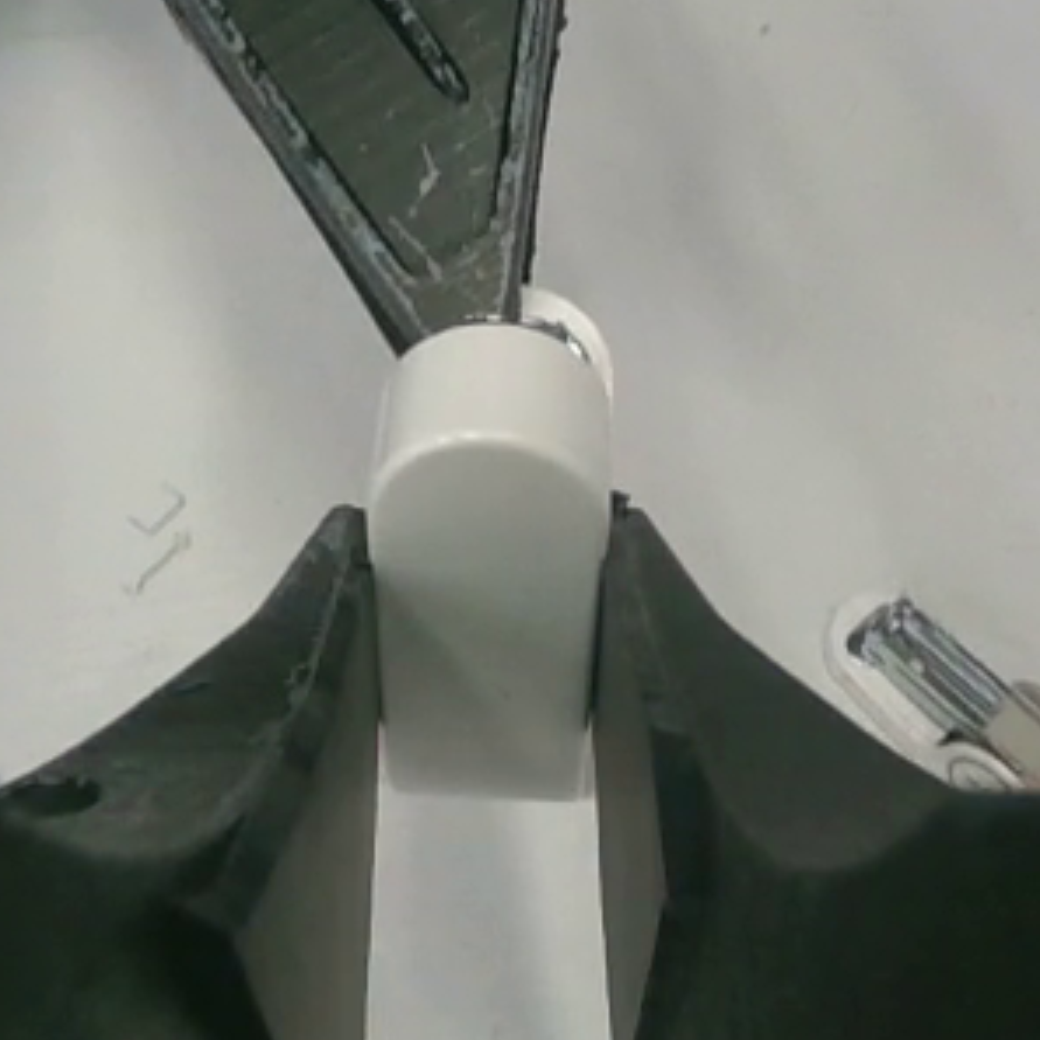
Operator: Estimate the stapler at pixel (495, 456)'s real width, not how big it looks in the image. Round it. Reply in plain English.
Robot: Close to 0.02m.
